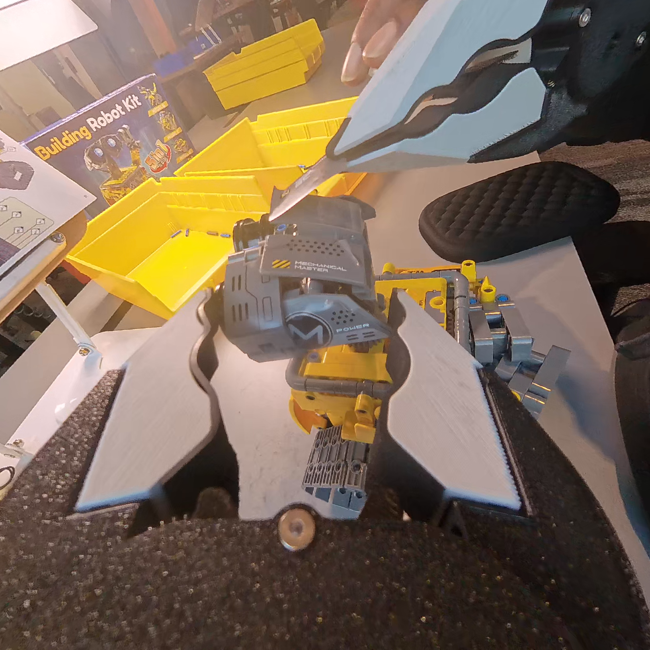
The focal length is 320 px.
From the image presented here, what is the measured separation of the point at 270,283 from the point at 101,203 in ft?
2.08

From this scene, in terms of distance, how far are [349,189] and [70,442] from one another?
50.1 cm

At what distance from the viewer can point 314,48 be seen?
0.92 m

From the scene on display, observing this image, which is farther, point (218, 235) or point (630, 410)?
point (218, 235)

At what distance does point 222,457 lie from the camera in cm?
7.1

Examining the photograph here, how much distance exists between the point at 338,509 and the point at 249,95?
1051mm

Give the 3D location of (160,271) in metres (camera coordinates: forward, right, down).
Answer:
(0.543, -0.287, -0.094)

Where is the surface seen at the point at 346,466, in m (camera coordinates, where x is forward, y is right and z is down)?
(0.186, 0.011, 0.080)

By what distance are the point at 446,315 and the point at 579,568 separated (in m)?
0.13

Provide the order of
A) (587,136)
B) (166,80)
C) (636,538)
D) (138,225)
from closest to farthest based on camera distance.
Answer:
1. (636,538)
2. (587,136)
3. (138,225)
4. (166,80)

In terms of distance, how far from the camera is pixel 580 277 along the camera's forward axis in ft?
1.01

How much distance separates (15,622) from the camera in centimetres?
4.3

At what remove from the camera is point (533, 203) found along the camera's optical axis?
0.36m

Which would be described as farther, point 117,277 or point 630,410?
point 117,277

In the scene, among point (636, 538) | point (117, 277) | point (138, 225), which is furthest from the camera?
point (138, 225)

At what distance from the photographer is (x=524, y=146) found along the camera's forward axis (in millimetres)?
160

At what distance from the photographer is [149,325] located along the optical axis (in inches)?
17.73

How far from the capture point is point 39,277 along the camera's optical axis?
0.30 m

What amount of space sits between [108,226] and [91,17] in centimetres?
35.7

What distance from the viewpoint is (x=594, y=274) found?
15.06 inches

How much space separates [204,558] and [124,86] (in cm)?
76.7

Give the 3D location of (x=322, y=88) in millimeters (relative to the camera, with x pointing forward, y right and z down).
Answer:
(784, -10, -574)
